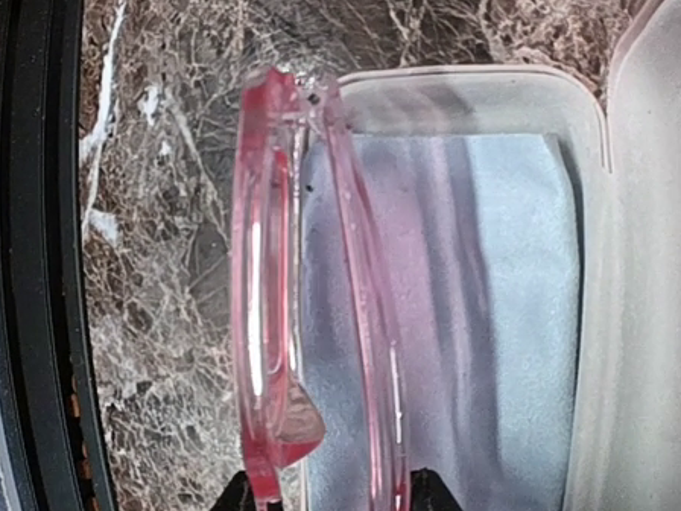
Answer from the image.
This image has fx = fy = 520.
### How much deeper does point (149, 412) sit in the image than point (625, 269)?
0.04 meters

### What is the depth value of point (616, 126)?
0.11 meters

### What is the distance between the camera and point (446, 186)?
0.12 meters

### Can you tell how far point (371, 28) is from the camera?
0.13 meters

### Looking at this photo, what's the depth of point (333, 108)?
0.13 meters

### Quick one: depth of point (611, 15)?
0.11 meters

